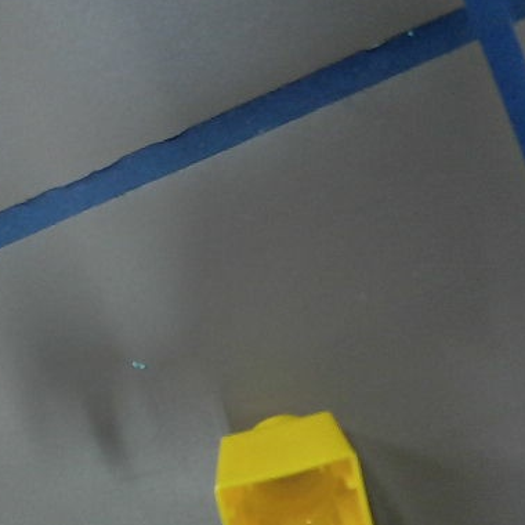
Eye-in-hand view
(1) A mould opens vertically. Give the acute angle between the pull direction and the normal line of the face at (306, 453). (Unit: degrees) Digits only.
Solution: 88
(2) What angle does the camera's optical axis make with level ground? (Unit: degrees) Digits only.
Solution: 89
